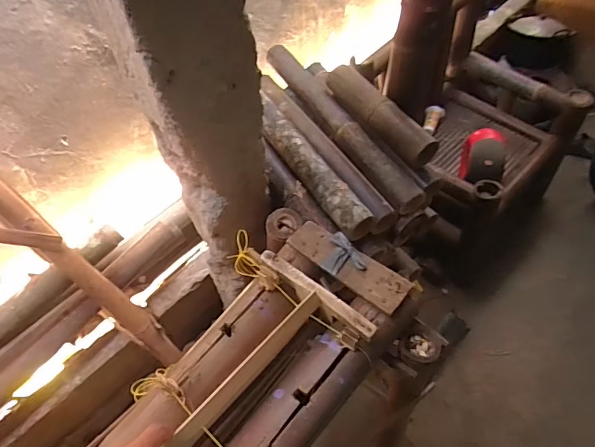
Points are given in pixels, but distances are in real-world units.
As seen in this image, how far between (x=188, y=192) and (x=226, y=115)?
226mm

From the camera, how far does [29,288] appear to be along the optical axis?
0.988 m

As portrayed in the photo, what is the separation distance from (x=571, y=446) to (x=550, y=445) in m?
0.061

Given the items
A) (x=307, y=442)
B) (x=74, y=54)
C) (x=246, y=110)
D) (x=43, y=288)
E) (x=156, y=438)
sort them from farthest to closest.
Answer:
(x=74, y=54)
(x=43, y=288)
(x=246, y=110)
(x=307, y=442)
(x=156, y=438)

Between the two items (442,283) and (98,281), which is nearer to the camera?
(98,281)

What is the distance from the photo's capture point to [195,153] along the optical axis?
0.712m

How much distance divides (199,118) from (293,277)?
28.6cm

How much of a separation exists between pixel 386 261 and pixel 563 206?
99.9 cm

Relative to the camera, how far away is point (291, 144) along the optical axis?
3.070 ft

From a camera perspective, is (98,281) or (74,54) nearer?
(98,281)

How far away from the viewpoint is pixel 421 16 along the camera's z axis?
1517mm

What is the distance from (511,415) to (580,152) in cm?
104.1

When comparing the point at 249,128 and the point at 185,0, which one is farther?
the point at 249,128

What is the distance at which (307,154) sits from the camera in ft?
3.018

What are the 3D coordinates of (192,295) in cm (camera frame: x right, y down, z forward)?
(-31.3, 21.4, 127.6)

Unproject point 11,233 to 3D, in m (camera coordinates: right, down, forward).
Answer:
(-0.582, 0.019, 0.873)

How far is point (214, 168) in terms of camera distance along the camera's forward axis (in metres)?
0.763

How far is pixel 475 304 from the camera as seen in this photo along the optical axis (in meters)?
1.575

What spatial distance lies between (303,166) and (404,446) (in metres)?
1.031

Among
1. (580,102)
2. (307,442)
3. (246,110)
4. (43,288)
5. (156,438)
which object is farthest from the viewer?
(580,102)

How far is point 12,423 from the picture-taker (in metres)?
1.096

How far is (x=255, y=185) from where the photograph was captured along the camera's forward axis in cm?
89.0

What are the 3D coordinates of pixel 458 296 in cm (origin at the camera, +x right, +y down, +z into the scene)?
(58.9, 26.6, 157.5)
